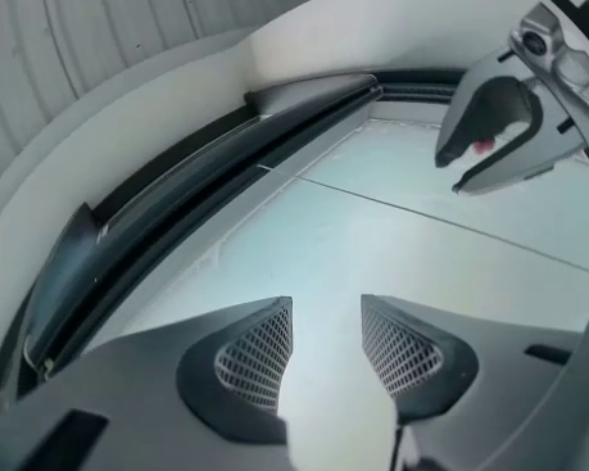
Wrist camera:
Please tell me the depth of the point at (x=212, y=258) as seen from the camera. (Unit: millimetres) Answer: ~278 mm
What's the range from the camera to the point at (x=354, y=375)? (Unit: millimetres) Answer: ~131 mm
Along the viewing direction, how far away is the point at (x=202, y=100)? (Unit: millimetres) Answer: ~725 mm
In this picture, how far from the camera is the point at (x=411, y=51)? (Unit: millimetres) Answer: ~277 mm
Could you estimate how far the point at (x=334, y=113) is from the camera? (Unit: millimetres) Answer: ~291 mm
